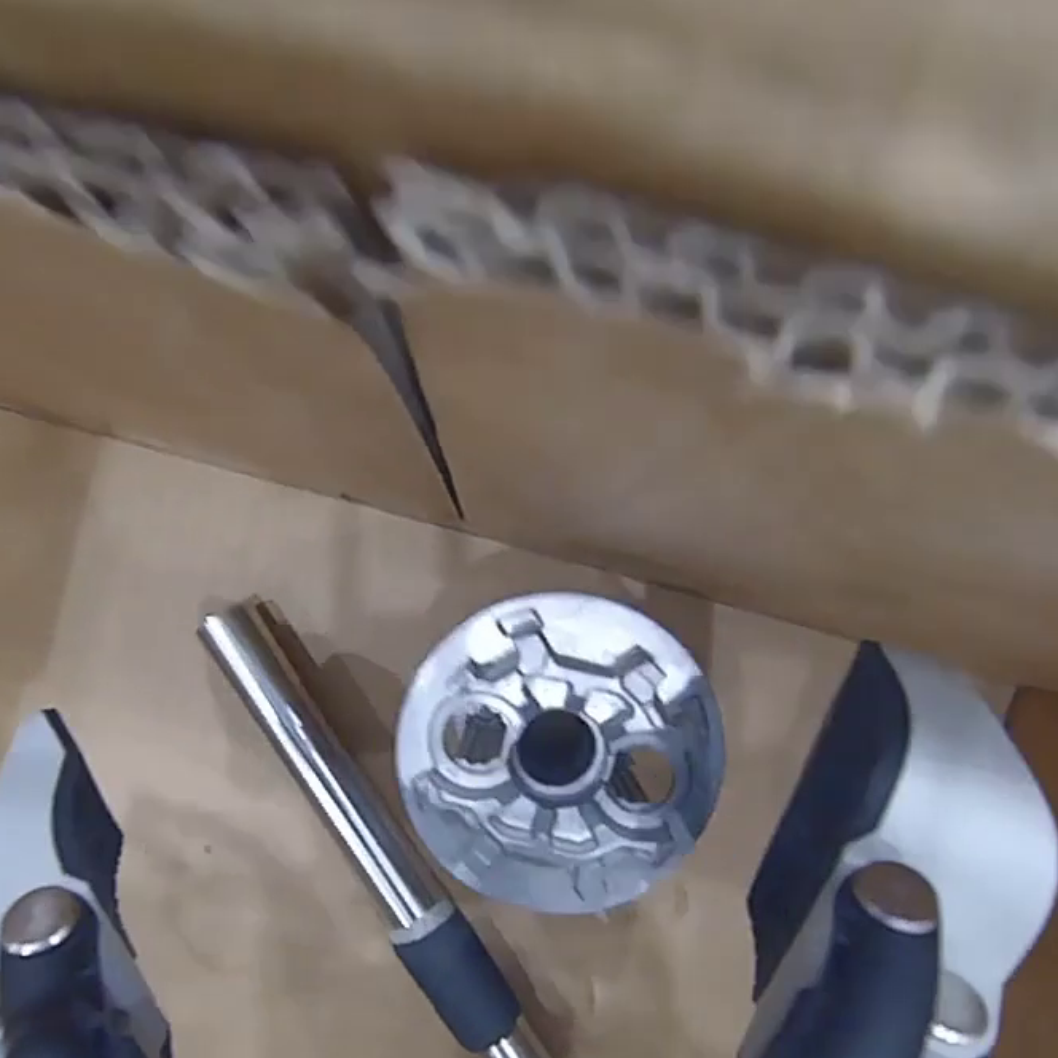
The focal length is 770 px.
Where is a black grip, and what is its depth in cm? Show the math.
Position in the image: (450, 960)
Edge pixels: (429, 932), (501, 1039)
Size in pixels = √((501 − 429)² + (1039 − 932)²) = 129 px
Actual size ≈ 3.2 cm
Distance = focal length × actual size ÷ size in pixels = 770 × 3.2 ÷ 129 = 19.1 cm
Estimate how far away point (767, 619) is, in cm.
18.9
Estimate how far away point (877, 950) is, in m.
0.072
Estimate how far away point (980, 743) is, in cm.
8.5
